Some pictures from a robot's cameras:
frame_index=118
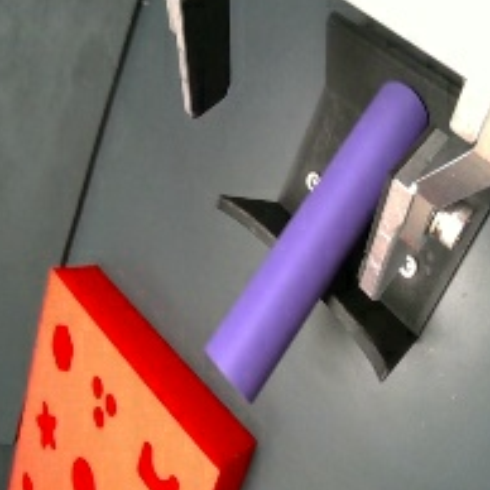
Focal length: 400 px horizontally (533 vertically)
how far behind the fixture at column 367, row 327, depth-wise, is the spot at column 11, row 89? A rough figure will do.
176 mm
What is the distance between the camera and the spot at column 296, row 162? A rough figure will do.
284 mm
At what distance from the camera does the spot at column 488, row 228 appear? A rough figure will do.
222 mm
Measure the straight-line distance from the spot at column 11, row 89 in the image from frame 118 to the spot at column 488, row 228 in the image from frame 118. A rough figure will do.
413 mm
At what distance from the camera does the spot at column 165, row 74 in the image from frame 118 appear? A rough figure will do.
366 mm
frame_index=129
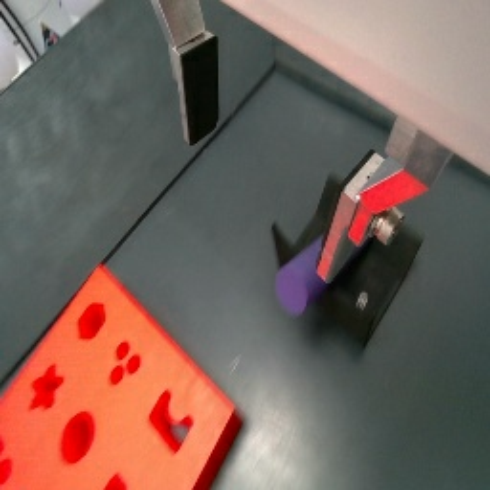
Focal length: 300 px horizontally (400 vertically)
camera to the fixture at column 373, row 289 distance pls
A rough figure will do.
337 mm
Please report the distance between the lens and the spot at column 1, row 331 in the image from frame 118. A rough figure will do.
475 mm
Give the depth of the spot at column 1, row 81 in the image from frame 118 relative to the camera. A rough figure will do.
381 mm
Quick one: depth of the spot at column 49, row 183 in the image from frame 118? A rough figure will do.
422 mm
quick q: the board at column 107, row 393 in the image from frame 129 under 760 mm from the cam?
yes
